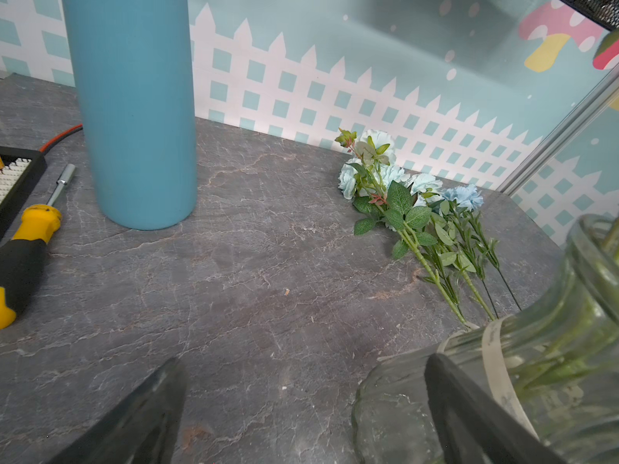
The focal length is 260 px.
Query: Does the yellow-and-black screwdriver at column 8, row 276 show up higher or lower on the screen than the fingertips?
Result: The yellow-and-black screwdriver at column 8, row 276 is higher in the 2D image.
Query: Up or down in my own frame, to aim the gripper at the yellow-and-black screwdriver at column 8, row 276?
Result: Move down.
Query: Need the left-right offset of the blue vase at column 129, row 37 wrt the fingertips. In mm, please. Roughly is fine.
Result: Approximately 116mm left.
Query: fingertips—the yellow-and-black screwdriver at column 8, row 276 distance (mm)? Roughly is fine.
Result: Something like 235mm.
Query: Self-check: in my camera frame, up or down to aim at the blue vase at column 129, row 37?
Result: Direction: up.
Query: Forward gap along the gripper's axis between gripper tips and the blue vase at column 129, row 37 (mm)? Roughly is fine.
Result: Around 142mm forward.
